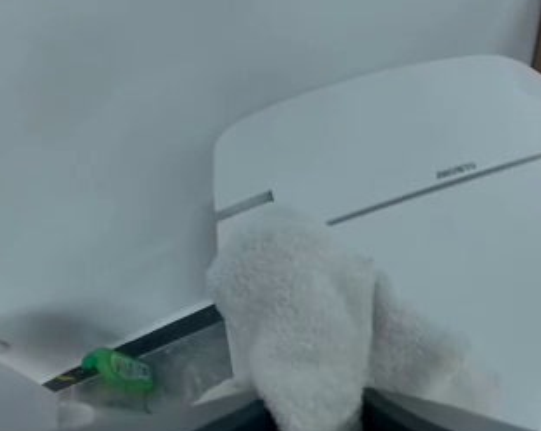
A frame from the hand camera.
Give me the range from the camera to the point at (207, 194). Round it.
about 19 in

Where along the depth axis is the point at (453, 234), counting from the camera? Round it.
about 5 in

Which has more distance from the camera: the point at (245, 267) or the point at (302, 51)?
the point at (302, 51)

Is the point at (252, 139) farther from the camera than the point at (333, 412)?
yes

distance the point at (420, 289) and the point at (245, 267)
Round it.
about 4 in

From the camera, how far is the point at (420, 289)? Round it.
about 5 in

